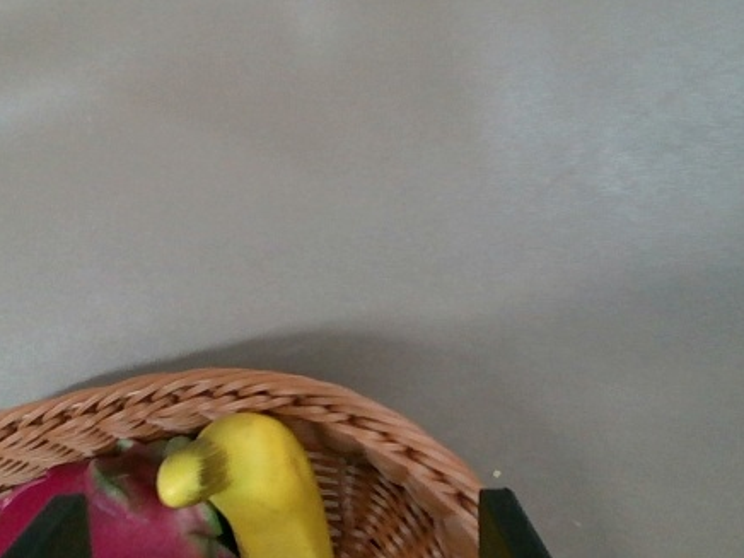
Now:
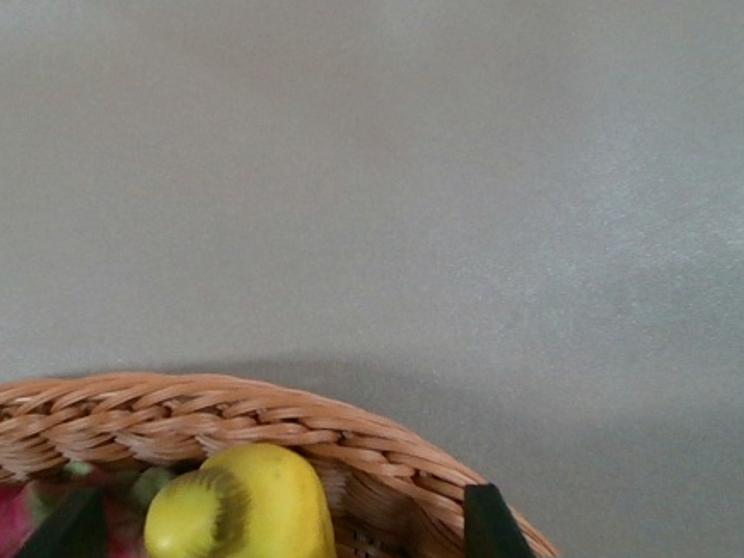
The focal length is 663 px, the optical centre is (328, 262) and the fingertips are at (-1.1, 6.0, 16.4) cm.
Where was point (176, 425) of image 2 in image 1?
[183, 407]
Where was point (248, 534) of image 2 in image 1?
[230, 477]
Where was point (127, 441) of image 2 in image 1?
[154, 421]
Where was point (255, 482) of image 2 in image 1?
[231, 443]
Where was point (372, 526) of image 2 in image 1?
[345, 453]
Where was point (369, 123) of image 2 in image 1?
[304, 139]
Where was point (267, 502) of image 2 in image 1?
[241, 454]
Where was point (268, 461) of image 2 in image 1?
[240, 426]
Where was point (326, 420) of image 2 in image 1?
[285, 389]
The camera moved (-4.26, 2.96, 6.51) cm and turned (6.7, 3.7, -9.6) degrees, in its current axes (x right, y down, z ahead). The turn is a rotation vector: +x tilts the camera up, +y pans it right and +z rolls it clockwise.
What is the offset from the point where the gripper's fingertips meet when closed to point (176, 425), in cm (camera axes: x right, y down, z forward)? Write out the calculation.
Same point in image 1: (183, 407)
Lens distortion: small
Without the rotation = (183, 407) rotated by (-6.7, -3.7, 9.6) degrees = (102, 462)
Parallax in x = 102 - 176 = -74 px
Pixels from centre = 102 - 328 = -226 px
Depth = (focal length * move right - pixels from centre * move ahead) / parallax = (663 * (-4.26) - (-226) * 6.51) / (-74) = (-2824.38 - (-1471.26)) / (-74) = -1353.12 / (-74) = 18.3 cm
Right of the camera = (x - centre x) * depth / focal length = (176 - 328) * 18.3 / 663 = -4.2 cm
Down from the camera = (y - centre y) * depth / focal length = (425 - 262) * 18.3 / 663 = 4.5 cm
From the fingertips = (right, down, depth) - fingertips = (-4.2, 4.5, 18.3) - (-1.1, 6.0, 16.4) = (-3.1, -1.5, 1.9) cm
Between the fingers? no
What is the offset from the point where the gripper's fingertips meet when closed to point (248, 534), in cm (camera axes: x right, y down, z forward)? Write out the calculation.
Same point in image 1: (230, 477)
Lens distortion: small
Without the rotation = (230, 477) rotated by (-6.7, -3.7, 9.6) degrees = (137, 545)
Parallax in x = 137 - 248 = -111 px
Pixels from centre = 137 - 328 = -191 px
Depth = (focal length * move right - pixels from centre * move ahead) / parallax = (663 * (-4.26) - (-191) * 6.51) / (-111) = (-2824.38 - (-1243.41)) / (-111) = -1580.97 / (-111) = 14.2 cm
Right of the camera = (x - centre x) * depth / focal length = (248 - 328) * 14.2 / 663 = -1.7 cm
Down from the camera = (y - centre y) * depth / focal length = (534 - 262) * 14.2 / 663 = 5.8 cm
From the fingertips = (right, down, depth) - fingertips = (-1.7, 5.8, 14.2) - (-1.1, 6.0, 16.4) = (-0.6, -0.2, -2.2) cm
Between the fingers? yes
